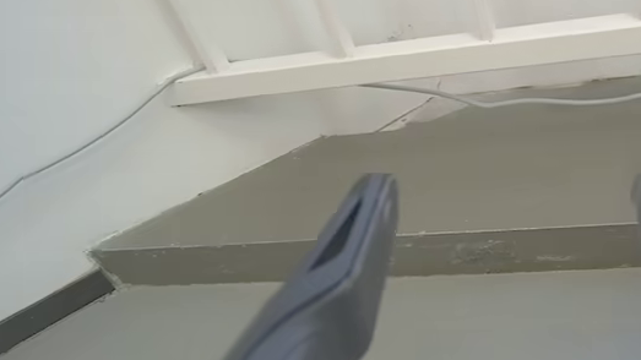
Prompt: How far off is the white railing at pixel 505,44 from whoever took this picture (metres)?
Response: Approx. 0.683 metres

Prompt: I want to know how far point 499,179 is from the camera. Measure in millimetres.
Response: Approx. 773 millimetres

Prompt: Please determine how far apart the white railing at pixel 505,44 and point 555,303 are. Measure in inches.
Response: Approx. 12.4 inches

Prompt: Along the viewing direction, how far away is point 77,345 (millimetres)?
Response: Approx. 960 millimetres

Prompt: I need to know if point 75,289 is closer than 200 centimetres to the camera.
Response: Yes

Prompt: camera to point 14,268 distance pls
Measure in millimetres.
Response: Approx. 973 millimetres

